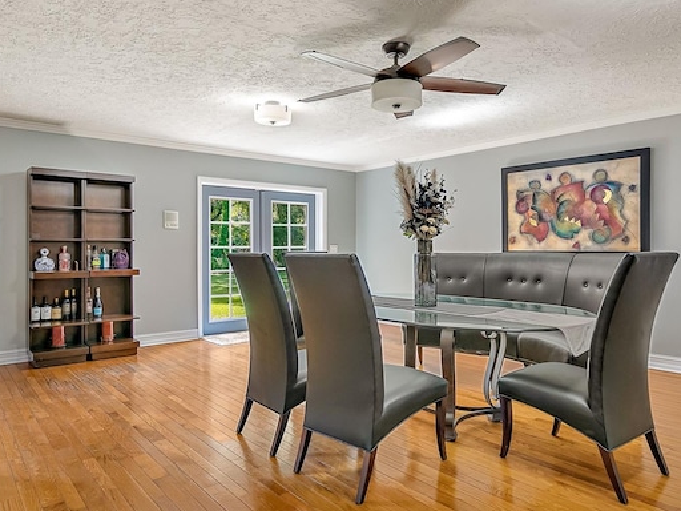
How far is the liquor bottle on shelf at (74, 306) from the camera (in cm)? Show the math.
Edges: (74, 287), (74, 320)
Actual size ≈ 31.1 cm
Size in the image = 320 − 287 = 33 px
Focal length ≈ 480 px
Depth = focal length × actual size ÷ size in the image = 480 × 31.1 ÷ 33 = 452.4 cm
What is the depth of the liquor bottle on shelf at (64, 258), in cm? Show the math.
Edges: (64, 244), (64, 272)
Actual size ≈ 25.5 cm
Size in the image = 272 − 244 = 28 px
Depth = focal length × actual size ÷ size in the image = 480 × 25.5 ÷ 28 = 437.1 cm
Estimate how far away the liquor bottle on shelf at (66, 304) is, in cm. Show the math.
Edges: (66, 289), (65, 320)
Actual size ≈ 28.7 cm
Size in the image = √((66 − 65)² + (320 − 289)²) = 31 px
Depth = focal length × actual size ÷ size in the image = 480 × 28.7 ÷ 31 = 444.4 cm
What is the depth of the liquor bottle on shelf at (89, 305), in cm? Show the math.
Edges: (89, 286), (89, 320)
Actual size ≈ 32.7 cm
Size in the image = 320 − 286 = 34 px
Depth = focal length × actual size ÷ size in the image = 480 × 32.7 ÷ 34 = 461.6 cm
